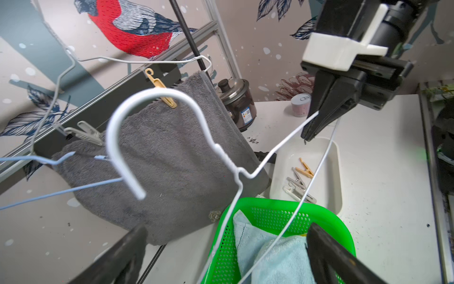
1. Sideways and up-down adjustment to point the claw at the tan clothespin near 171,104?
You'd go 109 millimeters to the left and 2 millimeters up.
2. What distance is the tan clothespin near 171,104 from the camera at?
Looks like 316 millimeters.
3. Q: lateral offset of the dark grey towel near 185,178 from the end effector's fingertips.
About 105 millimeters to the left.
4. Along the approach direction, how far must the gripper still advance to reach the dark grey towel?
The dark grey towel: 261 millimeters.
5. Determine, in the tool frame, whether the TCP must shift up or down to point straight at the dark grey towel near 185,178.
In the gripper's own frame, the vertical direction toward the dark grey towel near 185,178 is down.
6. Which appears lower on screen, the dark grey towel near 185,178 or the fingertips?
In the picture, the fingertips appear lower than the dark grey towel near 185,178.
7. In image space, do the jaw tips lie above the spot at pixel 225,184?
No.
